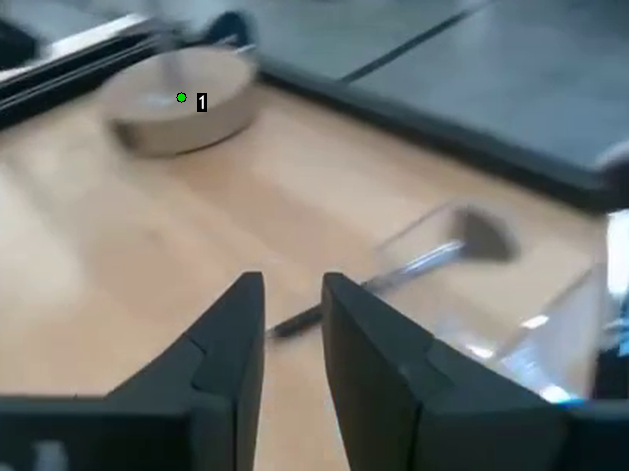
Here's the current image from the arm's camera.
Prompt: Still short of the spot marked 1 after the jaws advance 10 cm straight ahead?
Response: Yes.

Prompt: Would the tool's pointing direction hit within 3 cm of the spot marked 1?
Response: No.

